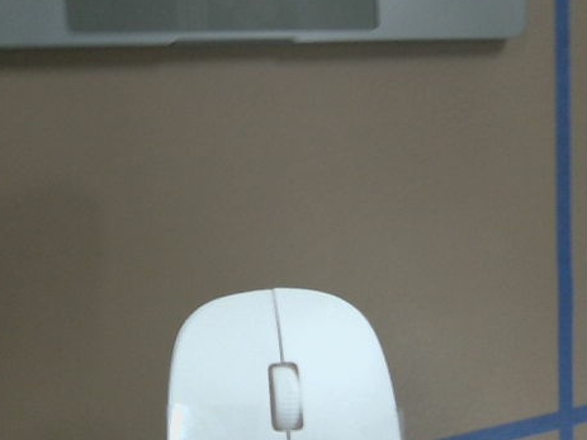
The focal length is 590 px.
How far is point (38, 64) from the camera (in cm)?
23.4
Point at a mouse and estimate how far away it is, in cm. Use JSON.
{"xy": [284, 429], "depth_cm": 11.3}
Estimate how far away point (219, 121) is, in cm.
25.8
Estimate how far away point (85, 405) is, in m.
0.25
